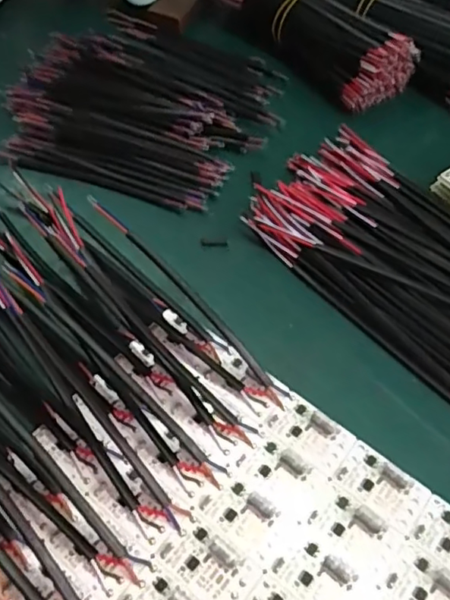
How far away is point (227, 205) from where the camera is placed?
0.368m

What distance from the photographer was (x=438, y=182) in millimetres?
373

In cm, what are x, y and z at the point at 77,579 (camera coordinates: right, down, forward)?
(-6.1, 11.5, 24.4)

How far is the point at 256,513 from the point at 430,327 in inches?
5.42

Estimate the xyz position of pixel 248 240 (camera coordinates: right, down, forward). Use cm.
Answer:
(1.4, -3.6, 35.4)

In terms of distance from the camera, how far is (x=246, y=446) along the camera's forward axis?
0.279 m

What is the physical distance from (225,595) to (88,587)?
0.056 meters

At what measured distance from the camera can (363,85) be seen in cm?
41.5

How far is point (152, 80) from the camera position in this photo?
16.51 inches

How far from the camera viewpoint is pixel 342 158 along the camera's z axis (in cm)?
39.2

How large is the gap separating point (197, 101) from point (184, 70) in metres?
0.046

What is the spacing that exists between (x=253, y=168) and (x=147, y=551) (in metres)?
0.242

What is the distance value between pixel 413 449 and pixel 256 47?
324 millimetres

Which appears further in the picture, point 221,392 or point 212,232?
point 212,232

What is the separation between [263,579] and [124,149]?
26.7 cm

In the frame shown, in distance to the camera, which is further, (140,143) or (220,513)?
(140,143)

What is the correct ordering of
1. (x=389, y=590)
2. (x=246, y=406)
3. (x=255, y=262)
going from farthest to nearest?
(x=255, y=262)
(x=246, y=406)
(x=389, y=590)

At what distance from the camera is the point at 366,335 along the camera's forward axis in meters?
0.318

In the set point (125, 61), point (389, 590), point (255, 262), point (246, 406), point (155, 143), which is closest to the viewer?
point (389, 590)

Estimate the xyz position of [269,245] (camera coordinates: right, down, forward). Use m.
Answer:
(0.026, -0.032, 0.345)

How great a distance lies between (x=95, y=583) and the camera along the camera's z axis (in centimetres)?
24.4

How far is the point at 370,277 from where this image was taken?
1.090 ft
